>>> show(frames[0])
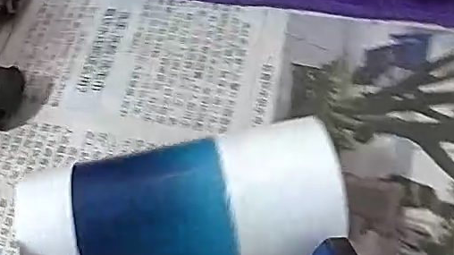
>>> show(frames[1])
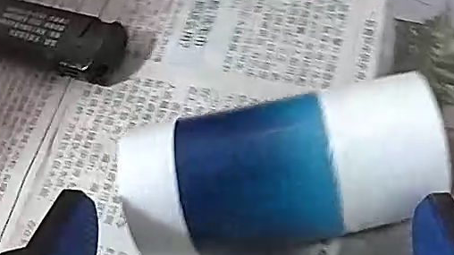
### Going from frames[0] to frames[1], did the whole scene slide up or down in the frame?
up

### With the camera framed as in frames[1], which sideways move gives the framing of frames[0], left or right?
right

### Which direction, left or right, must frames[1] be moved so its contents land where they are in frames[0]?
left

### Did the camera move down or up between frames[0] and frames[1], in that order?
down

